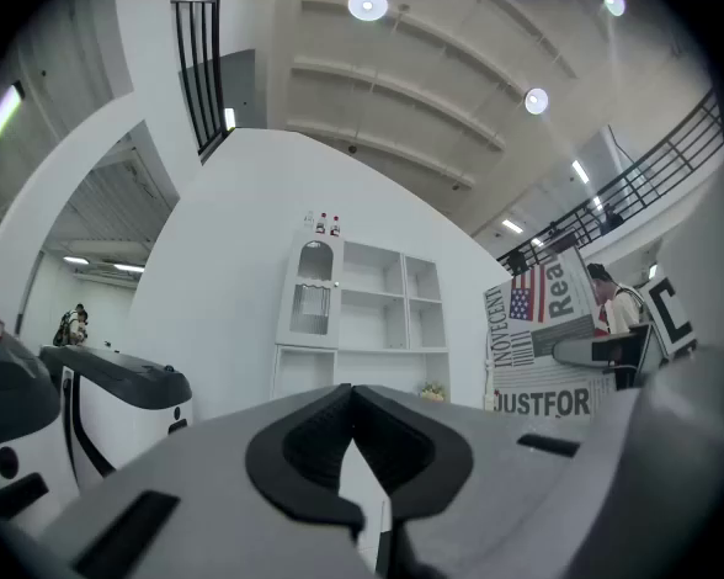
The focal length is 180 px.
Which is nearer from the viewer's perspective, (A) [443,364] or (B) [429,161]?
(A) [443,364]

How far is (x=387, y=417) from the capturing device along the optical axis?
0.075 m

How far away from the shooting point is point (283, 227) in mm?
1301

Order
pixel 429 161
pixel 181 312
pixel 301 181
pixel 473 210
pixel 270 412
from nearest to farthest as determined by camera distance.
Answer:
pixel 270 412
pixel 181 312
pixel 301 181
pixel 429 161
pixel 473 210

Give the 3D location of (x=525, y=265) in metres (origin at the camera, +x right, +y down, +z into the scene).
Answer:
(4.009, -0.618, 3.767)

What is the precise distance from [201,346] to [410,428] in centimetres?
125.5

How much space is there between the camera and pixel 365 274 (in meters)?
1.362

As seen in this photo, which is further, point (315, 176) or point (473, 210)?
point (473, 210)

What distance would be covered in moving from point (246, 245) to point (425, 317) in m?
1.386

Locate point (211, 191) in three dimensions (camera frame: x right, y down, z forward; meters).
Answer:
(-1.282, -0.860, 1.221)

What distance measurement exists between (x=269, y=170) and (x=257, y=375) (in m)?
1.754

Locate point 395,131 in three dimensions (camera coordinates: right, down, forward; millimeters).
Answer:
(783, -3523, 3424)

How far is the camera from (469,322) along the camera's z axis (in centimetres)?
156.7

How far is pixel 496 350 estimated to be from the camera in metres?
0.255

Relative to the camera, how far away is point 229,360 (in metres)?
0.872

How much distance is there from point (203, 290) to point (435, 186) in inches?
218.84

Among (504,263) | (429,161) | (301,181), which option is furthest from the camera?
(504,263)

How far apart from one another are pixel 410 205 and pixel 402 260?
41.45 inches

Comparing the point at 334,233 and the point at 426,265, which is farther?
the point at 426,265

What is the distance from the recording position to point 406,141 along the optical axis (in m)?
3.616

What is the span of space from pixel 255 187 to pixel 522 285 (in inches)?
72.52

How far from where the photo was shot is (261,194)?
135.9 cm

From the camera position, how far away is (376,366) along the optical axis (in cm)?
114.8
